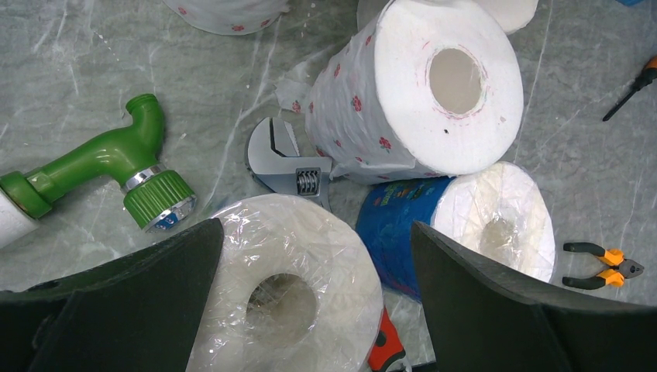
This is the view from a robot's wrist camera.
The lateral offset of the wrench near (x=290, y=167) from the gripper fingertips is 23 mm left.
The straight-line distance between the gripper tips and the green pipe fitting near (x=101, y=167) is 144 mm.
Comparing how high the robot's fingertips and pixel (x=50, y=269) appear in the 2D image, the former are higher.
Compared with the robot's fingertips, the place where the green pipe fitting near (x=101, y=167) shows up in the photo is higher.
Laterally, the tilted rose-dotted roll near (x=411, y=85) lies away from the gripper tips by 51 mm right.
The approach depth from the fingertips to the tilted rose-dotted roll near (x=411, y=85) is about 77 mm.
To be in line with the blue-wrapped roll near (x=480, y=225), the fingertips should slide 103 mm right.
